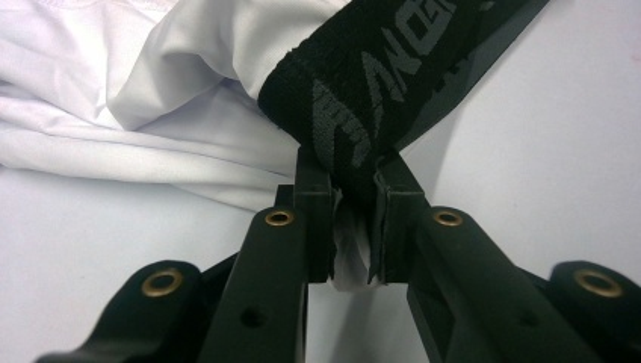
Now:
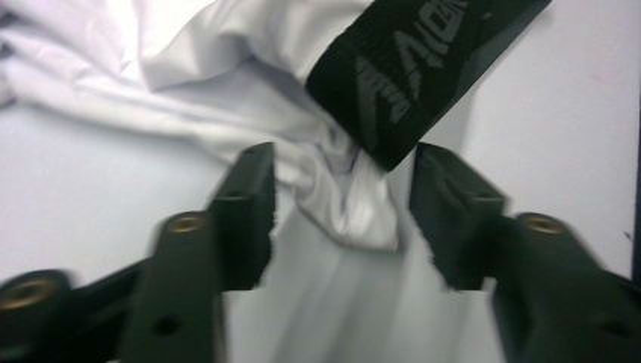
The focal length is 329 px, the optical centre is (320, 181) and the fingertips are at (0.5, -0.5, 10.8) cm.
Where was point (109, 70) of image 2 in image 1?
[83, 117]
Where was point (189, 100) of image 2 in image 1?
[170, 137]
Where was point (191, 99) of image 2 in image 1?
[172, 135]
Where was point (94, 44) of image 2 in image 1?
[65, 92]
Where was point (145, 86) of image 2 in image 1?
[121, 129]
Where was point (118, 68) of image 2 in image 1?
[93, 114]
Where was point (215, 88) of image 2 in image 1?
[194, 119]
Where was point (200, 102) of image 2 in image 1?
[181, 137]
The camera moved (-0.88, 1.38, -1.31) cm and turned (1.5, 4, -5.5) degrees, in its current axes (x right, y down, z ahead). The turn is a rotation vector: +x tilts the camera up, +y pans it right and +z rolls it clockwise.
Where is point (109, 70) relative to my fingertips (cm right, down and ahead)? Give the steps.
Match in image 1: (83, 117)
Lens distortion: small
With the camera's turn undone = (83, 117) rotated by (-1.5, -4, 5.5) degrees = (55, 98)
Disparity in x = 55 - 109 = -54 px
Pixels from centre = 55 - 320 = -265 px
Depth = (focal length × move right - pixels from centre × move ahead) / disparity = (329 × (-0.88) - (-265) × (-1.31)) / (-54) = (-289.52 - 347.15) / (-54) = -636.67 / (-54) = 11.8 cm
Right of the camera = (x - centre x) × depth / focal length = (109 - 320) × 11.8 / 329 = -7.6 cm
Down from the camera = (y - centre y) × depth / focal length = (70 - 181) × 11.8 / 329 = -4.0 cm
From the fingertips = (right, down, depth) - fingertips = (-7.6, -4.0, 11.8) - (0.5, -0.5, 10.8) = (-8.1, -3.5, 1.0) cm
Between the fingers? no
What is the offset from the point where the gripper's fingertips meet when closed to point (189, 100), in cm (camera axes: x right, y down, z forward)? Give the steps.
Match in image 1: (170, 137)
Lens distortion: small
With the camera's turn undone = (170, 137) rotated by (-1.5, -4, 5.5) degrees = (147, 129)
Disparity in x = 147 - 189 = -42 px
Pixels from centre = 147 - 320 = -173 px
Depth = (focal length × move right - pixels from centre × move ahead) / disparity = (329 × (-0.88) - (-173) × (-1.31)) / (-42) = (-289.52 - 226.63) / (-42) = -516.15 / (-42) = 12.3 cm
Right of the camera = (x - centre x) × depth / focal length = (189 - 320) × 12.3 / 329 = -4.9 cm
Down from the camera = (y - centre y) × depth / focal length = (100 - 181) × 12.3 / 329 = -3.0 cm
From the fingertips = (right, down, depth) - fingertips = (-4.9, -3.0, 12.3) - (0.5, -0.5, 10.8) = (-5.4, -2.5, 1.5) cm
Between the fingers? no
